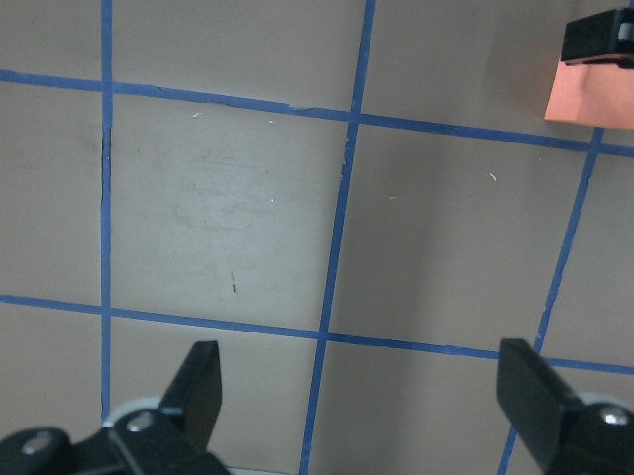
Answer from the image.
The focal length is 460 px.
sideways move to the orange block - Right by 8.0 in
